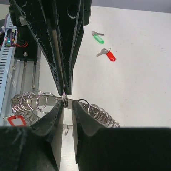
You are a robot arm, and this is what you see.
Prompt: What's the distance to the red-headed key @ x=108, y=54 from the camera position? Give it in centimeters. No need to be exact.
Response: 49

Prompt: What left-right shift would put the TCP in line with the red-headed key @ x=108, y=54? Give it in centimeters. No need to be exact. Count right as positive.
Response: 14

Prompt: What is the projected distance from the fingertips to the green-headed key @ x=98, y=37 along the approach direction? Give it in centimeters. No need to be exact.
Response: 40

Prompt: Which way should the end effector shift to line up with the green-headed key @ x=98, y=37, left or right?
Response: right

